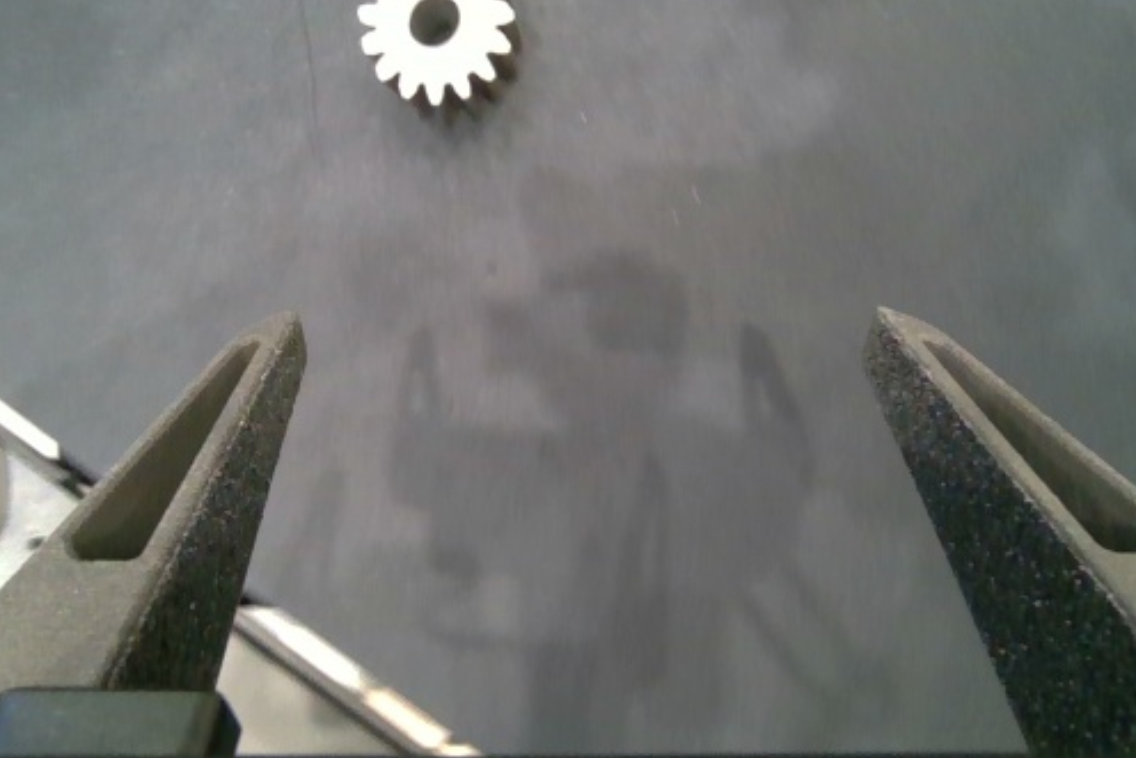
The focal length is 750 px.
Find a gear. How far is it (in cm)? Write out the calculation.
Pixel: (438, 19)
Endpoints: (369, 30), (514, 30)
Apparent size = 514 - 369 = 145 px
Real size ≈ 4.3 cm
Depth = focal length * real size / apparent size = 750 * 4.3 / 145 = 22.2 cm
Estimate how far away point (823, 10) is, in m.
0.209
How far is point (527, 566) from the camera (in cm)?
24.0
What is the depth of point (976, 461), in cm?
9.3
